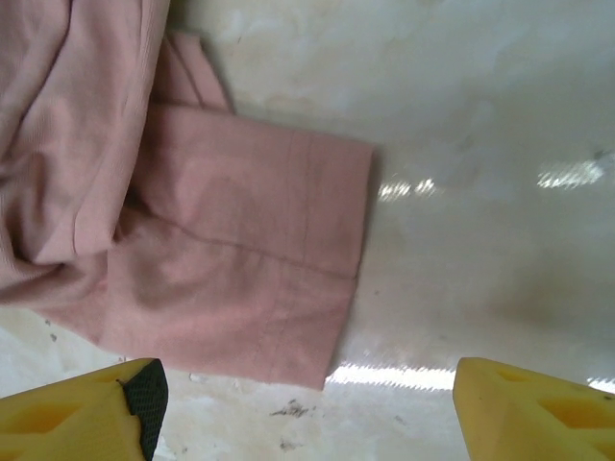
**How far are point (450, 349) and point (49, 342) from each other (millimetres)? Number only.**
200

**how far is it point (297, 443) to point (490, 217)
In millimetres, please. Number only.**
108

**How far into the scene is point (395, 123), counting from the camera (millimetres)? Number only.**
113

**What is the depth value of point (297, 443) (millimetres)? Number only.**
144

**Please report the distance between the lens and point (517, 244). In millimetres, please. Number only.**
105

